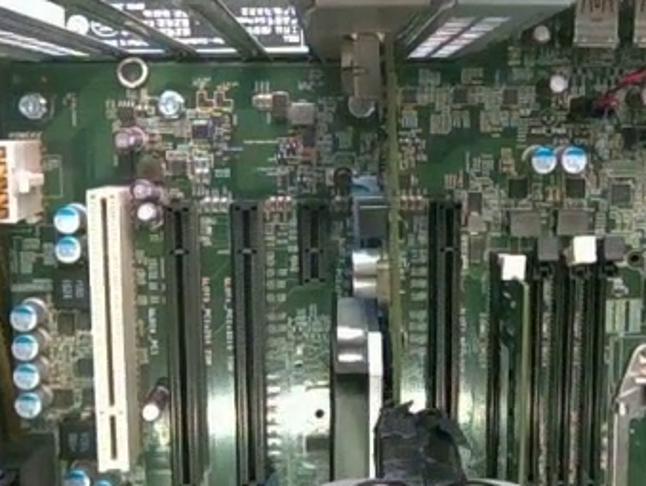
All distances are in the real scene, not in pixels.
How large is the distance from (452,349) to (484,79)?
0.086m

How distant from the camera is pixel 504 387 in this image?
0.242 m

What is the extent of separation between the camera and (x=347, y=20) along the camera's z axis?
0.473 ft

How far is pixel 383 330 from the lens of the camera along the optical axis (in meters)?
0.180

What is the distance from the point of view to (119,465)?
0.235 metres

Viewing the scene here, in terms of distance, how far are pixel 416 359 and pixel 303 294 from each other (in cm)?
4.2

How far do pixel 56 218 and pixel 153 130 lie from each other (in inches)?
1.54

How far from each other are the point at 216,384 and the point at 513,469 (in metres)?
0.100

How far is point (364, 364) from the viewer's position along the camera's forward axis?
0.568 ft

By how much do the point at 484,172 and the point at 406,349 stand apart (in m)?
0.062

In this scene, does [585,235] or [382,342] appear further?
[585,235]

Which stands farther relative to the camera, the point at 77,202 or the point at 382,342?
the point at 77,202

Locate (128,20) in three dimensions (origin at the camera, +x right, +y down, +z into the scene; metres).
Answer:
(-0.040, -0.046, 0.155)

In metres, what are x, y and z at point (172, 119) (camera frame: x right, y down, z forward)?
(-0.046, -0.038, 0.232)

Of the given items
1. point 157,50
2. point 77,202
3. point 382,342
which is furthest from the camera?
point 77,202

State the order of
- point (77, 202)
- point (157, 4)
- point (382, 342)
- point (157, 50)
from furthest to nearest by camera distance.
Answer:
point (77, 202) > point (157, 50) > point (382, 342) > point (157, 4)

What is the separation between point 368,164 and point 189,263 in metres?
0.064

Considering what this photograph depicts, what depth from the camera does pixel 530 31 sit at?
0.224 metres

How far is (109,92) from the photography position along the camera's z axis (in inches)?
9.13

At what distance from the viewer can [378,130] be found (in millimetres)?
232

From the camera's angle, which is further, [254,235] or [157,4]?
[254,235]

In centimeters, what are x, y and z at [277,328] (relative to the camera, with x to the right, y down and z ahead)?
(-1.4, 2.7, 24.2)

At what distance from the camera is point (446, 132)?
0.232m
